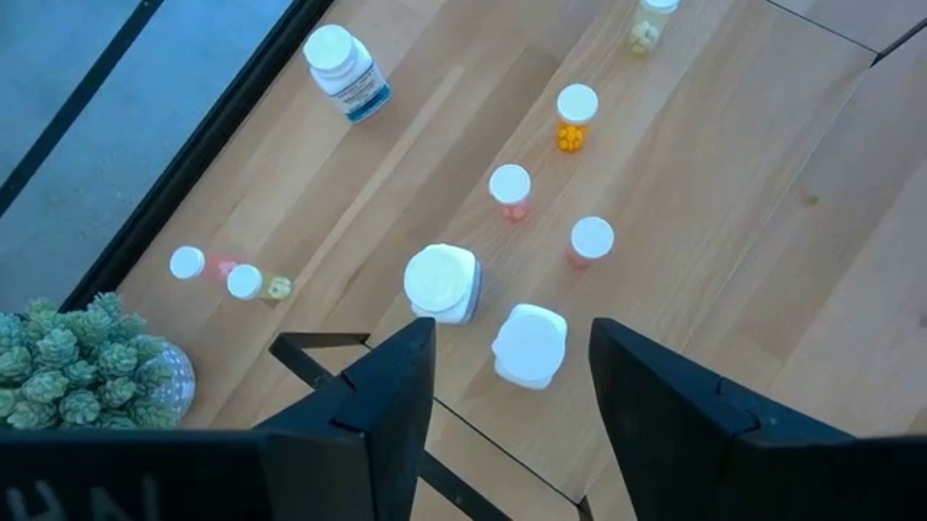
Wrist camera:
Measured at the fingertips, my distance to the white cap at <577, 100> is 10 inches.
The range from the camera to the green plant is 13 inches.
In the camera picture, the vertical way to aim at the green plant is down.
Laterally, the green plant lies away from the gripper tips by 11 inches left.
